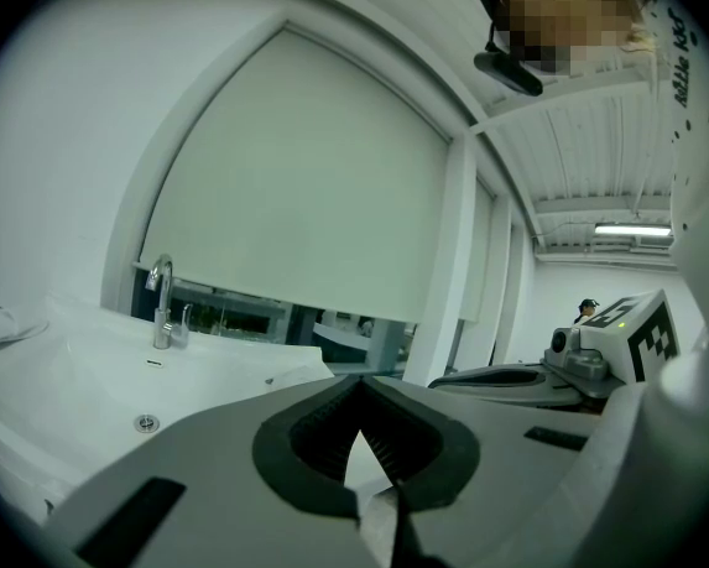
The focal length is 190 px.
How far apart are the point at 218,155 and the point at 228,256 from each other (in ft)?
1.40

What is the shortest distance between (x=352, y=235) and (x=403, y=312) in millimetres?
599

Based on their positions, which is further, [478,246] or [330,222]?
[478,246]

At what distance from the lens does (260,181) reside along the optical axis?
67.6 centimetres

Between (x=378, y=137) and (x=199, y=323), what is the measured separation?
1.64 metres

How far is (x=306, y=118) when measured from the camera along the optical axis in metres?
0.72

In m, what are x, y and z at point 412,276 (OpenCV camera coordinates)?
(0.379, -0.049, 1.184)

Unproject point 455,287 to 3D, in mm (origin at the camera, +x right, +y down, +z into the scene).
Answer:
(703, 26, 1199)

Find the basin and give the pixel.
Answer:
(94,386)

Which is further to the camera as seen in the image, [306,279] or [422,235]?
[422,235]

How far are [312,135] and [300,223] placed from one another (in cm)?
45.5

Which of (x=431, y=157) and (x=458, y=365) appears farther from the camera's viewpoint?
(x=458, y=365)

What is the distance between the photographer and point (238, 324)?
1.19 m

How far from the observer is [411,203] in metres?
1.12

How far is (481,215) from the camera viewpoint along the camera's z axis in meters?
1.76

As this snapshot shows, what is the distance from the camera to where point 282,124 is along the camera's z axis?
0.68 m

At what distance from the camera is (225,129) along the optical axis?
0.56 metres

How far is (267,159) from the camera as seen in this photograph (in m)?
0.67
